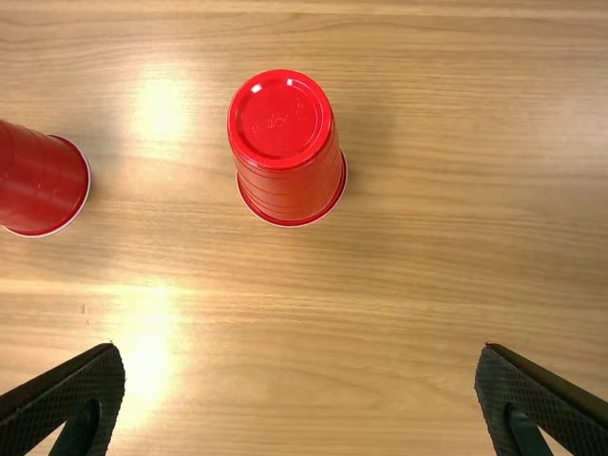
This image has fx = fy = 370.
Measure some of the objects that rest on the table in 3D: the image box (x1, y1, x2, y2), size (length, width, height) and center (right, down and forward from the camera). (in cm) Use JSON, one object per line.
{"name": "red plastic cup", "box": [227, 69, 347, 227], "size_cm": [7.5, 7.5, 11.5], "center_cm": [-0.9, -4.4, 26.9]}

